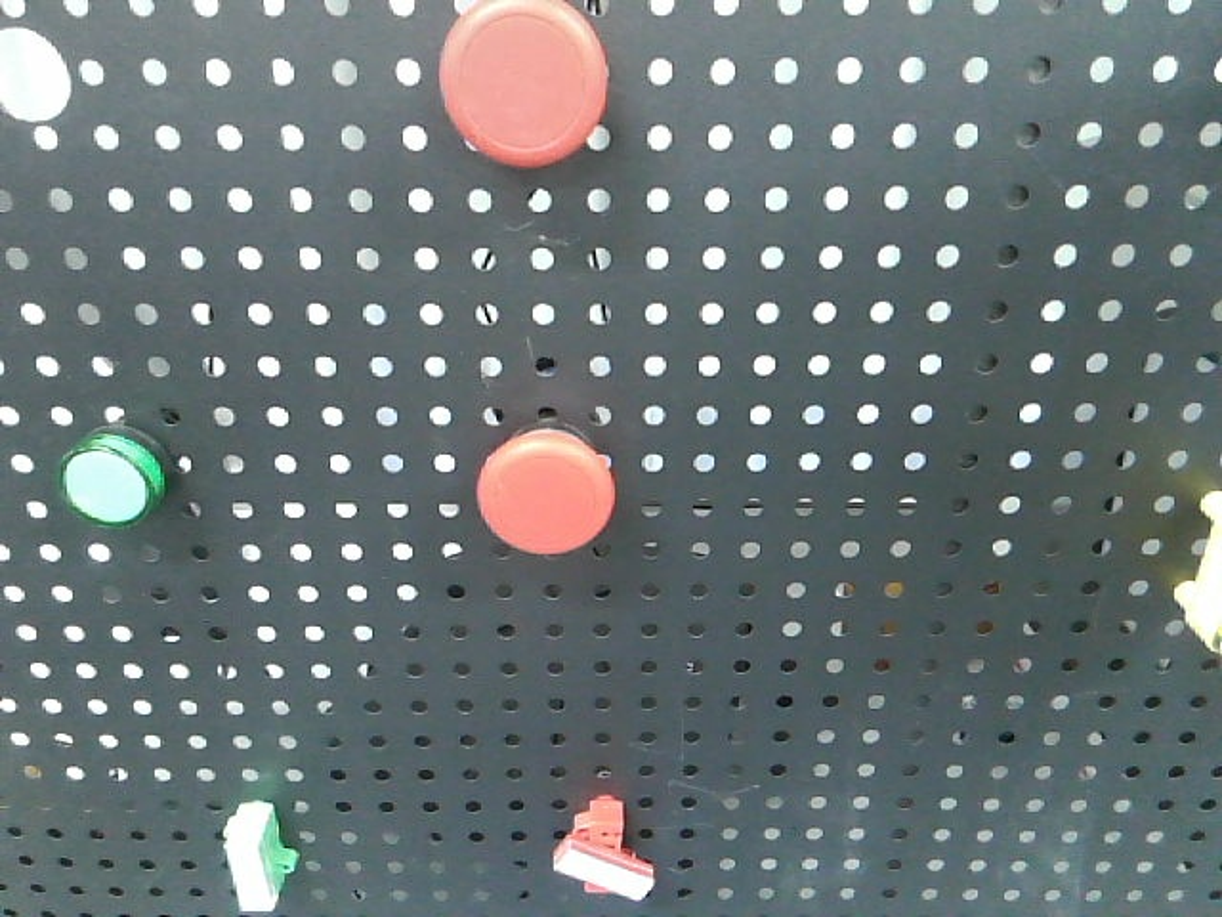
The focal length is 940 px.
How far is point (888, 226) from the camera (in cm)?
25.5
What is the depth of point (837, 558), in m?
0.300
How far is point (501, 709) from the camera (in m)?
0.327
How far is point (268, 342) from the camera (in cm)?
26.8
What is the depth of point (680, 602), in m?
0.307
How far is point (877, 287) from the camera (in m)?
0.261
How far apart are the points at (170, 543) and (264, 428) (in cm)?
5.4
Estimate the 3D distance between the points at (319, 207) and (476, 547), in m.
0.112
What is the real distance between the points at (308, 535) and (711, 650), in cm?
13.7
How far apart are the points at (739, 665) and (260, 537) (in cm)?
16.2
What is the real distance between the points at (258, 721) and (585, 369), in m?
0.175
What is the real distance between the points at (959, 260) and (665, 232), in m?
0.082
